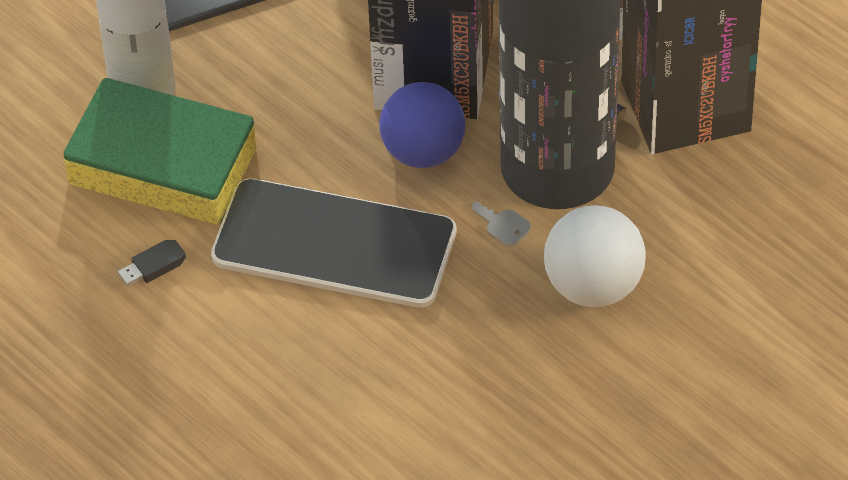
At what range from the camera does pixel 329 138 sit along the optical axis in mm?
2328

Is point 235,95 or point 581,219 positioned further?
point 235,95

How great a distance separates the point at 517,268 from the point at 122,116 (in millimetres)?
282

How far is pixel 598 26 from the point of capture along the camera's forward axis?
2.152 meters

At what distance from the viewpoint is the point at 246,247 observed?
7.426 ft

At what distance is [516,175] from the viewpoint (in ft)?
7.473

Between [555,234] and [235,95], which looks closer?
[555,234]

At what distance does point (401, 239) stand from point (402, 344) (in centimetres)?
7.8

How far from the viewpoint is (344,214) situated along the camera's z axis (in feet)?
7.474

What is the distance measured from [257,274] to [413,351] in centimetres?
11.8

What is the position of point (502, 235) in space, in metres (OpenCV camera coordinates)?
(0.051, -0.003, 2.270)

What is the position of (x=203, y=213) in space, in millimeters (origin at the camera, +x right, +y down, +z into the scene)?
(-144, -17, 2278)

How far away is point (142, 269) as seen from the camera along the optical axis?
2.254m

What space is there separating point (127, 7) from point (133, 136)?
0.088 m

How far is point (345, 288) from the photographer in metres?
2.244

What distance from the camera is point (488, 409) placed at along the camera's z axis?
2.192 meters
